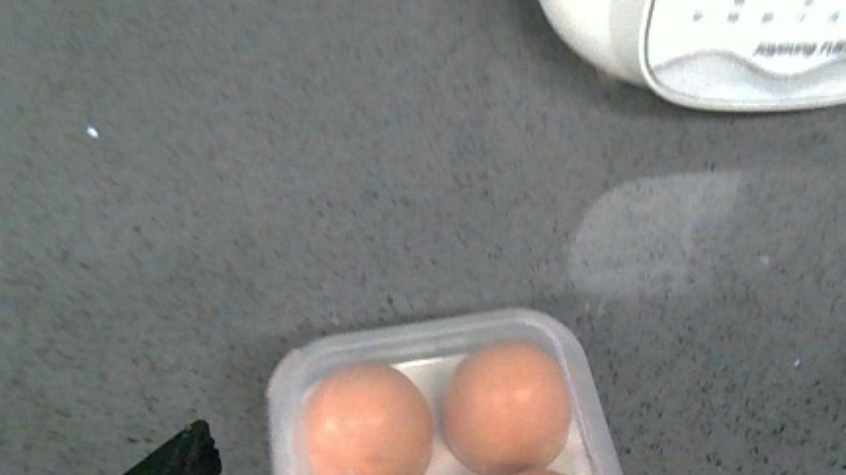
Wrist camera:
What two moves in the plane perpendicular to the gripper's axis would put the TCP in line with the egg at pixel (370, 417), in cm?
The in-plane displacement from the gripper axis to the egg at pixel (370, 417) amounts to 3.6 cm to the left and 7.5 cm down.
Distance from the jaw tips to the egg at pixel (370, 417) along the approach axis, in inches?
The egg at pixel (370, 417) is 3.9 in ahead.
